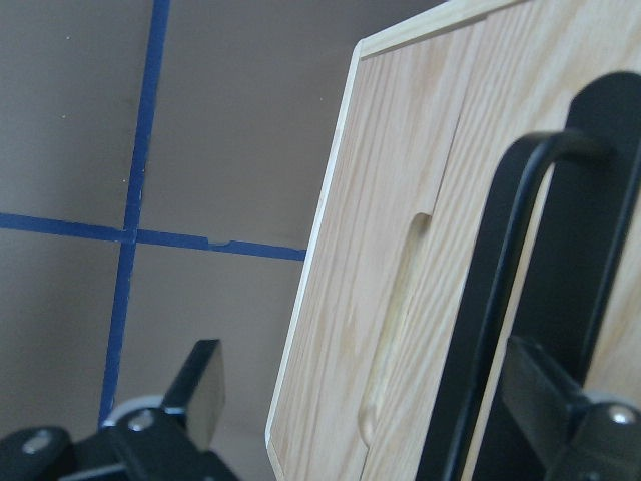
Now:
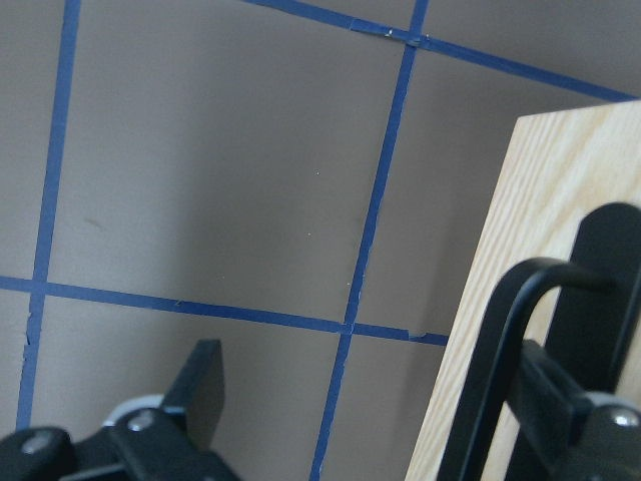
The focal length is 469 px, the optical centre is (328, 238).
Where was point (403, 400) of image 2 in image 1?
[208, 319]
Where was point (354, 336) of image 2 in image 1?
[138, 245]
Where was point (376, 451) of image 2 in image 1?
hidden
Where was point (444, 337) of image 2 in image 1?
[255, 245]
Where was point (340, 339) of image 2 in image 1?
[120, 248]
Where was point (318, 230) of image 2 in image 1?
[77, 113]
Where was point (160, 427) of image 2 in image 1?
on the gripper
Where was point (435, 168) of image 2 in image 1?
[224, 41]
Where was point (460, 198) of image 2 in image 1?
[258, 80]
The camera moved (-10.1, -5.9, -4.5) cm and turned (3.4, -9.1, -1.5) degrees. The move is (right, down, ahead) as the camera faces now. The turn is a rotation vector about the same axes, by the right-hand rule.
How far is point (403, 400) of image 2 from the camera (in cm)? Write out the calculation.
Same point in image 1: (208, 319)
Lens distortion: small
With the camera's turn undone = (208, 319) rotated by (-3.4, 9.1, 1.5) degrees = (282, 343)
Parallax in x = 282 - 403 = -121 px
Pixels from centre = 282 - 328 = -46 px
Depth = (focal length * move right - pixels from centre * move ahead) / parallax = (469 * (-10.1) - (-46) * (-4.5)) / (-121) = (-4736.9 - 207) / (-121) = -4943.9 / (-121) = 40.9 cm
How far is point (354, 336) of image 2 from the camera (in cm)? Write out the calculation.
Same point in image 1: (138, 245)
Lens distortion: small
With the camera's turn undone = (138, 245) rotated by (-3.4, 9.1, 1.5) degrees = (219, 268)
Parallax in x = 219 - 354 = -135 px
Pixels from centre = 219 - 328 = -109 px
Depth = (focal length * move right - pixels from centre * move ahead) / parallax = (469 * (-10.1) - (-109) * (-4.5)) / (-135) = (-4736.9 - 490.5) / (-135) = -5227.4 / (-135) = 38.7 cm
